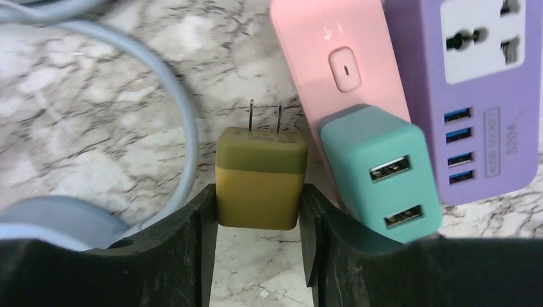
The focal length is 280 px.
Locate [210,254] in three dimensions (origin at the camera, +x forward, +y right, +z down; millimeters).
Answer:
(120, -27, 43)

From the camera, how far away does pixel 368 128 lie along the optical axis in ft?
0.29

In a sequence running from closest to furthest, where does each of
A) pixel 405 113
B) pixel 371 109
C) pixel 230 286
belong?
pixel 371 109
pixel 405 113
pixel 230 286

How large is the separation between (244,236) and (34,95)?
0.455ft

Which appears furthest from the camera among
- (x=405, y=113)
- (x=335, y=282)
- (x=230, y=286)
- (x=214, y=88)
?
(x=230, y=286)

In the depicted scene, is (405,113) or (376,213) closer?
(376,213)

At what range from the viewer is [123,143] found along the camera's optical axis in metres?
0.15

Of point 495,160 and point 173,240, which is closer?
point 173,240

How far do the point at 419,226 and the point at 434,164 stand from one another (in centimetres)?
5.4

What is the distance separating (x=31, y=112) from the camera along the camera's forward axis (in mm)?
147

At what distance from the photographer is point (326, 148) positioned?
10.2 centimetres

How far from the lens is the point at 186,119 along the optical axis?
0.456 ft

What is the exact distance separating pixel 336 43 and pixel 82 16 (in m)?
0.12

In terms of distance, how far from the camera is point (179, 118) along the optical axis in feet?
0.49

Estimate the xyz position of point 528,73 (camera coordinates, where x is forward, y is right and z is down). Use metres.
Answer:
(0.118, 0.109, -0.035)

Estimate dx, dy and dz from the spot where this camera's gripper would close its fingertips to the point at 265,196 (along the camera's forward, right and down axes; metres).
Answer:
(-0.022, 0.003, 0.000)

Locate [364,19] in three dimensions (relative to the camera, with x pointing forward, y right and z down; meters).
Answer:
(0.111, 0.037, -0.055)

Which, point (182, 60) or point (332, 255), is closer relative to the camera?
point (332, 255)

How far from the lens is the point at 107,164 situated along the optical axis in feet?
0.52

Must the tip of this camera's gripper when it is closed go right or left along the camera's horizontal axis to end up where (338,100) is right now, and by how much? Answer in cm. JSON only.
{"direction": "right", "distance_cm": 3.5}

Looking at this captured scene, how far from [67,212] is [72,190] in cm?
1.6

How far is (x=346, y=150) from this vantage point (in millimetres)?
84

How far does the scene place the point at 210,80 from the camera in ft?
0.47

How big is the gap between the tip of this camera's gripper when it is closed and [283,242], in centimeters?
4.8

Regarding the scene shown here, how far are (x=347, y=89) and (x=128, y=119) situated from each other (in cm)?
11.5

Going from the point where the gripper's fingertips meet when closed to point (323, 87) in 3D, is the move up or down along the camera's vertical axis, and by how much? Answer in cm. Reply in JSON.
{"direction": "up", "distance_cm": 4.8}

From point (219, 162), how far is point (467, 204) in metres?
0.16
